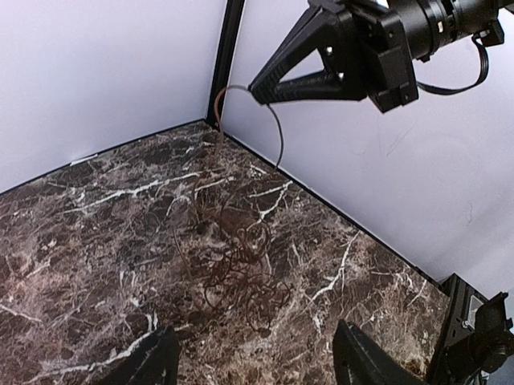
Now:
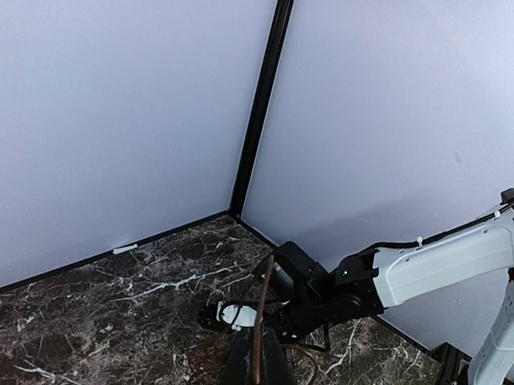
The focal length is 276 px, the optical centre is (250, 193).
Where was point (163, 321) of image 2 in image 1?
[113, 232]
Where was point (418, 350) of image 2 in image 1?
[423, 279]
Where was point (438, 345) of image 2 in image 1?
[445, 277]
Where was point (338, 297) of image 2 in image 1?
moved
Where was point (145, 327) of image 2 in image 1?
[92, 240]
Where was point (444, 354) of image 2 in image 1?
[453, 288]
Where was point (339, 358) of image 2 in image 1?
[329, 282]
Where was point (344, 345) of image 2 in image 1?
[335, 265]
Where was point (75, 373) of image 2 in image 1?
[10, 299]
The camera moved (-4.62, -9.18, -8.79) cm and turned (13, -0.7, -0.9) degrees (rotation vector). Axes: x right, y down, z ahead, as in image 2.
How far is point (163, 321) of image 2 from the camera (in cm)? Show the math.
Same point in image 1: (113, 232)
Lens distortion: too large to triangulate
Depth ~ 45.1 cm
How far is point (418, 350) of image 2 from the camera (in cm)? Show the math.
Same point in image 1: (423, 279)
Lens distortion: too large to triangulate
Depth ~ 47.1 cm
